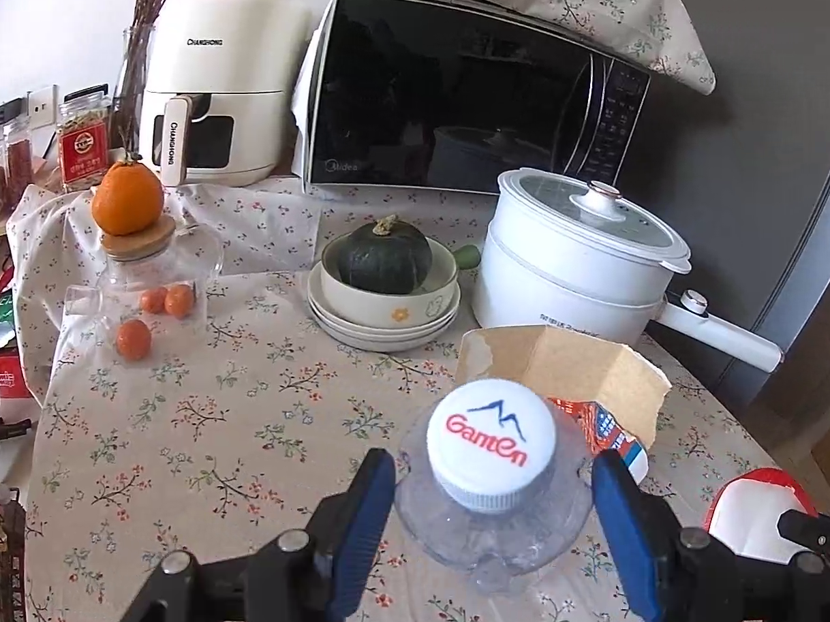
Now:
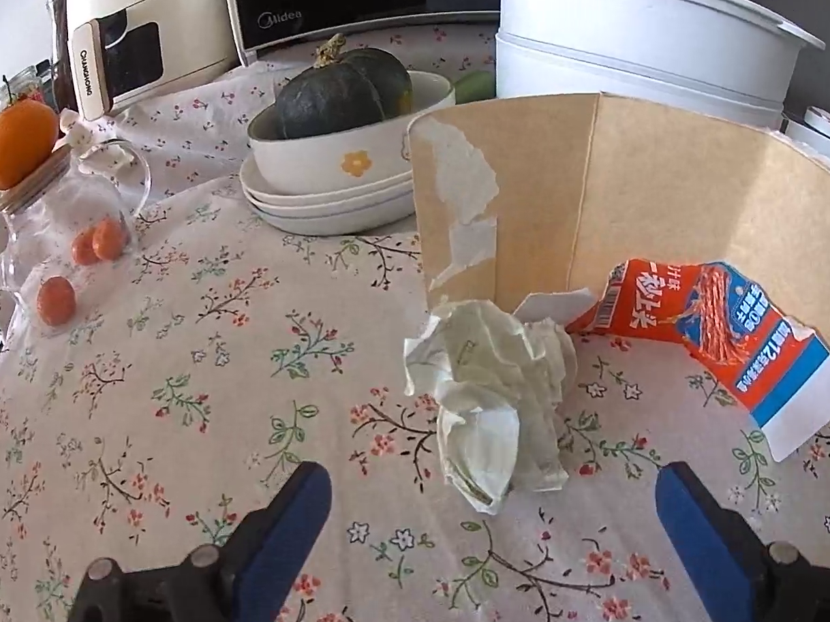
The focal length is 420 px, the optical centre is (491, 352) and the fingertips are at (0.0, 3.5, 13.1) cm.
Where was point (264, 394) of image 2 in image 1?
[342, 444]
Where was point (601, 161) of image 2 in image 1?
[539, 354]
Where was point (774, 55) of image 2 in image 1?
[655, 279]
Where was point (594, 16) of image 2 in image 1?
[553, 253]
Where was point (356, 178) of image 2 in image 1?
[397, 322]
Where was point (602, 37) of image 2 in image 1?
[555, 266]
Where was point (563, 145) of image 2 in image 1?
[524, 346]
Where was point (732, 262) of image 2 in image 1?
[599, 402]
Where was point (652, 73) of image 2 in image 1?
[579, 290]
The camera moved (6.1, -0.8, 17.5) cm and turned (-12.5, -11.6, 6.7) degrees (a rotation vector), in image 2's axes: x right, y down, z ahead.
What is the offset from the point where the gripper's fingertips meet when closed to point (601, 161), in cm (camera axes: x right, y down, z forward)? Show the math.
In image 1: (539, 354)
Lens distortion: too large to triangulate
Estimated depth: about 14.6 cm
Right of the camera: about 4.2 cm
Down from the camera: about -7.4 cm
Offset = (right, down, depth) - fingertips = (4.2, -7.4, 14.6) - (0.0, 3.5, 13.1) = (4.2, -10.9, 1.5) cm
Is that point where the fingertips would close? no
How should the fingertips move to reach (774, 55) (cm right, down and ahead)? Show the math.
In image 1: (655, 279)
Lens distortion: too large to triangulate
Estimated depth: about 15.2 cm
Right of the camera: about 16.2 cm
Down from the camera: about -17.0 cm
Offset = (right, down, depth) - fingertips = (16.2, -17.0, 15.2) - (0.0, 3.5, 13.1) = (16.2, -20.5, 2.1) cm
Is that point where the fingertips would close? no
